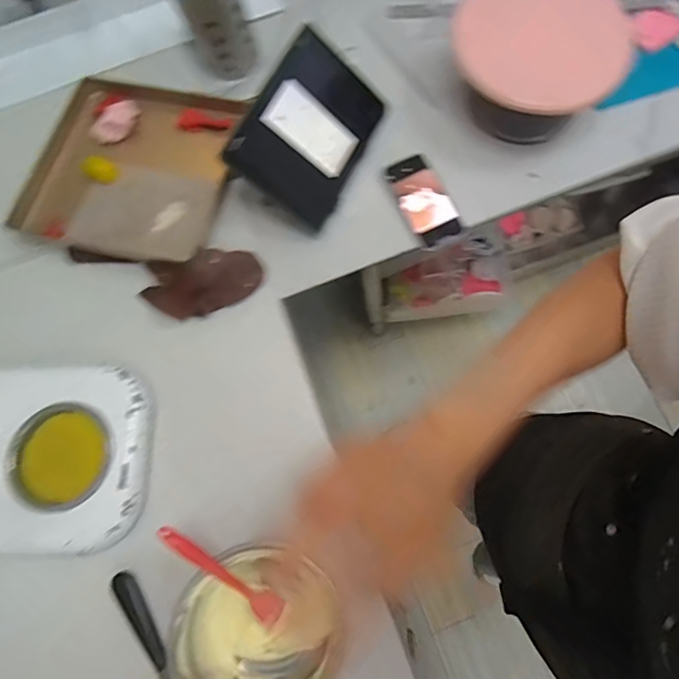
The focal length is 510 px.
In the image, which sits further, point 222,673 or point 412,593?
point 412,593

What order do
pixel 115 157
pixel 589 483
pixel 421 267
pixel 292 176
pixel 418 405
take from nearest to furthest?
pixel 589 483 < pixel 292 176 < pixel 115 157 < pixel 421 267 < pixel 418 405

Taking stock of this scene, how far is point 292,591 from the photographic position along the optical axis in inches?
25.40

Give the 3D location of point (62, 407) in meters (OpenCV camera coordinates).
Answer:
(-0.340, 0.081, 0.680)

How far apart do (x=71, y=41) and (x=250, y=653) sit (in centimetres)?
94.6

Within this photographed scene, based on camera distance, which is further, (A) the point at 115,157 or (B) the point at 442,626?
(B) the point at 442,626

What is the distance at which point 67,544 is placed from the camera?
0.66 metres

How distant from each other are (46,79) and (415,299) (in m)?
0.85

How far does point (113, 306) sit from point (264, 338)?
0.779ft

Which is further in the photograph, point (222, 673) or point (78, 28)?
point (78, 28)

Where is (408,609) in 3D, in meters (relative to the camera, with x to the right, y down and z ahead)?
(0.179, 0.668, 1.304)

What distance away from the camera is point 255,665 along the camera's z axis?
2.046ft

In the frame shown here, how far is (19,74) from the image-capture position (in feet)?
2.85

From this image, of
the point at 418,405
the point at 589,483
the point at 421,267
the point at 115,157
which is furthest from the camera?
the point at 418,405

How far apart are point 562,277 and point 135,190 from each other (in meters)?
1.11

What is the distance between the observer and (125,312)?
77.7 cm

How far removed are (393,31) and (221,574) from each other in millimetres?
873

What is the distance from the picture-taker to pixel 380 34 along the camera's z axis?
34.01 inches

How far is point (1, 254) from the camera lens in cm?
79.7

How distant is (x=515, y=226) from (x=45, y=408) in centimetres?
112.2

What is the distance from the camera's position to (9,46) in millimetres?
834

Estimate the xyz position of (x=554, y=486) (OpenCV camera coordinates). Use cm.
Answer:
(22.4, 15.0, 51.7)

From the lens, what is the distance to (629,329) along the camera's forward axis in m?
0.34
